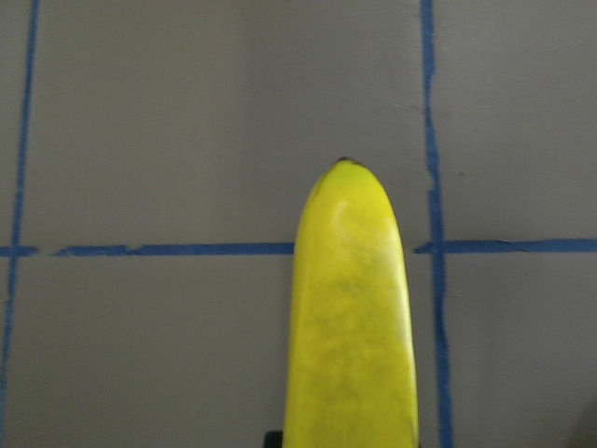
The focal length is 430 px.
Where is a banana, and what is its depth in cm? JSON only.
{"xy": [351, 389], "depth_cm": 13.9}
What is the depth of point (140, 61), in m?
0.42
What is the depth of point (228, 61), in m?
0.40
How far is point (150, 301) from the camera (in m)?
0.39
